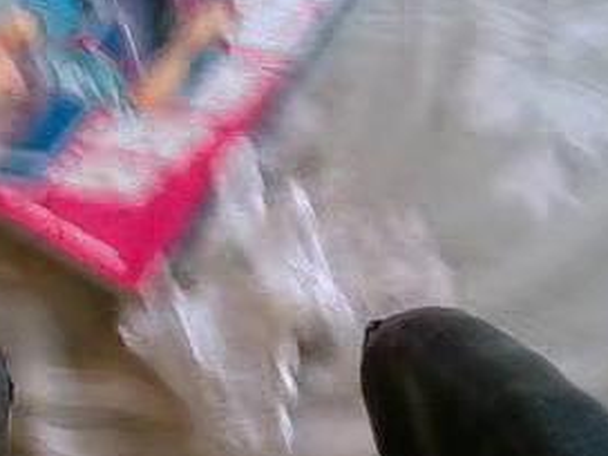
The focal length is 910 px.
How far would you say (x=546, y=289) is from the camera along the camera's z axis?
0.341 m

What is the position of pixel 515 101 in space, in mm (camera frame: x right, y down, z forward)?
(82, -50, 377)

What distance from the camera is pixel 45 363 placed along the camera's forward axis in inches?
12.05

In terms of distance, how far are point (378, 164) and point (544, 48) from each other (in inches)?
3.75

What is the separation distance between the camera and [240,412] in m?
0.301

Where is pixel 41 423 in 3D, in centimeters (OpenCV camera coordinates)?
(-9.3, 6.9, 30.4)

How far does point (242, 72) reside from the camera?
1.152 feet

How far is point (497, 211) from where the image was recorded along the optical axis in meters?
0.352

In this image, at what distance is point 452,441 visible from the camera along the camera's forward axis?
8.1cm

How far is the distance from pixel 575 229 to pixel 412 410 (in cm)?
27.9

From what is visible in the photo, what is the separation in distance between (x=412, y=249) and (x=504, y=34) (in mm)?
111

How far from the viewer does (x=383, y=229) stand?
0.339 metres

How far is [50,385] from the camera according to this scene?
0.305 metres

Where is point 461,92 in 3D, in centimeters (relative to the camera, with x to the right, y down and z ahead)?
(6.1, -5.3, 37.4)

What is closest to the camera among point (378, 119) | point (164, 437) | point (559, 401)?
point (559, 401)

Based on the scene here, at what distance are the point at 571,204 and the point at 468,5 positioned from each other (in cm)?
9.7

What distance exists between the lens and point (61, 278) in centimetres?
31.1

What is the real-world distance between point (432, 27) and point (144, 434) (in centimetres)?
20.4

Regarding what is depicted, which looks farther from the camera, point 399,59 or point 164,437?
point 399,59

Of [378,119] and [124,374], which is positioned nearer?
[124,374]

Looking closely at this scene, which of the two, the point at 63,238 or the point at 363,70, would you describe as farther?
the point at 363,70

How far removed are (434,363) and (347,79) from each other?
28.6 centimetres

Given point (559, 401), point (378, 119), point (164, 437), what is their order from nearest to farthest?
1. point (559, 401)
2. point (164, 437)
3. point (378, 119)
